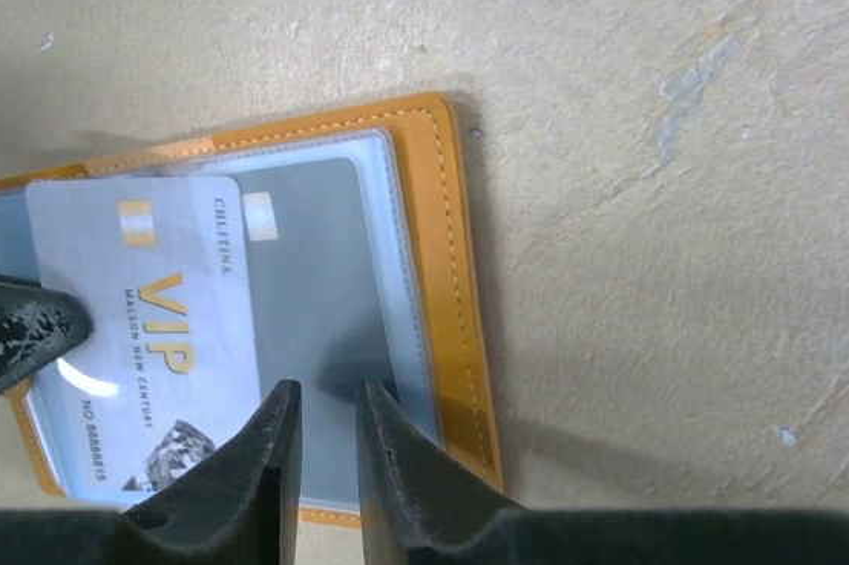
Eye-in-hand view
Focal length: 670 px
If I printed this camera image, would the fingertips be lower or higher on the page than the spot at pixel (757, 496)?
Higher.
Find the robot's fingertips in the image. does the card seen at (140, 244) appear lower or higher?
Higher.
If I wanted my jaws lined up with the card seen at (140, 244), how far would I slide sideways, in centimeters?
Left: 4.5 cm.
